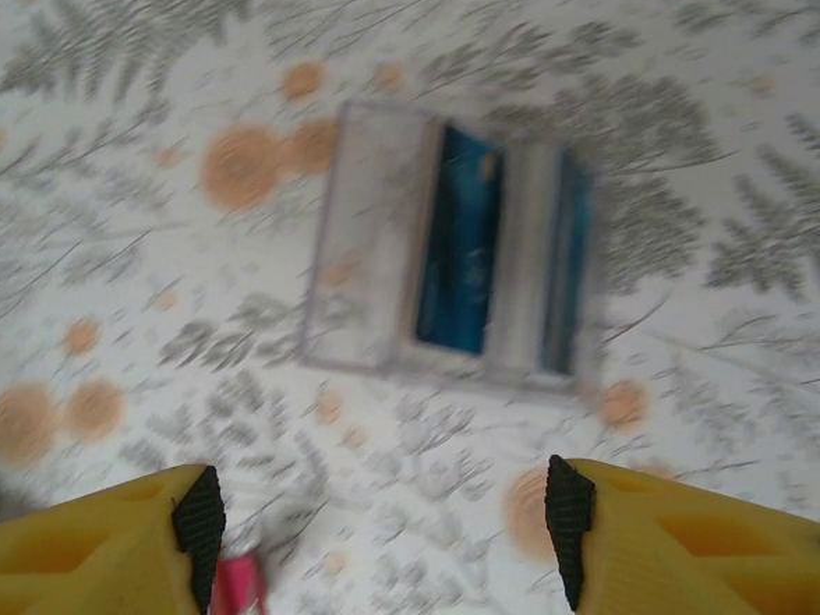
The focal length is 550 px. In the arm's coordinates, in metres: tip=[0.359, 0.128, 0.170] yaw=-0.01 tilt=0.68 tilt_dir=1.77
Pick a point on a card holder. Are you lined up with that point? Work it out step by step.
Card holder: at (455, 269)
Going straight down, the gripper lands at: (439, 436)
Gap right in the image ≈ 0.011 m
Gap up in the image ≈ 0.062 m
Image right, in the arm's axes = (cos(yaw), sin(yaw)) = (cos(-0.01), sin(-0.01)) = (1.000, -0.010)
Image up, in the arm's axes = (-sin(yaw), cos(yaw)) = (0.010, 1.000)
Move = gap right × image right + gap up × image up = 0.011 × (1.000, -0.010) + 0.062 × (0.010, 1.000) = (0.012, 0.062) m
New position = tip + move = (0.359, 0.128) + (0.012, 0.062) = (0.371, 0.190) m
Distance to move = √(0.012² + 0.062²) = 0.063 m
Lined up (within 0.02 m)? 0.063 ≥ 0.02, so no
